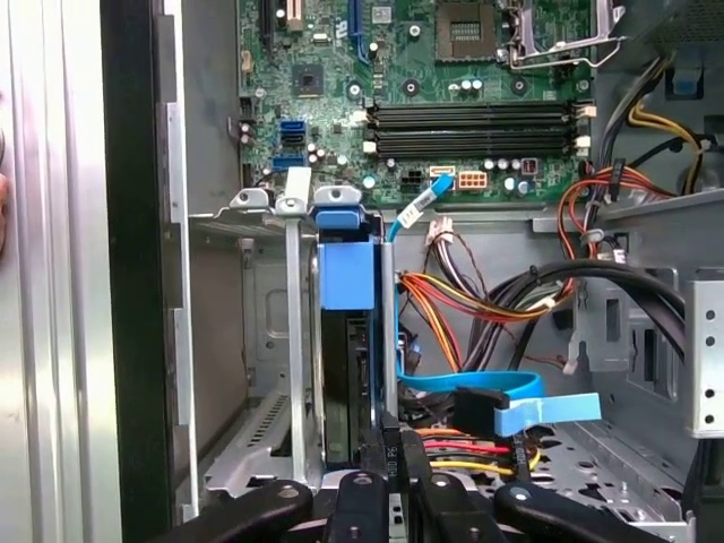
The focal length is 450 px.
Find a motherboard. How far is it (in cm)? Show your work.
Location: (386, 95)
Edge pixels: (240, 104), (579, 104)
Size in pixels = 579 - 240 = 339 px
Physical size ≈ 22.9 cm
Depth = focal length × physical size / size in pixels = 450 × 22.9 / 339 = 30.4 cm
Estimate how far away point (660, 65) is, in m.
0.293
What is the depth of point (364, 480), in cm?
11.4
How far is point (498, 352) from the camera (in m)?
0.330
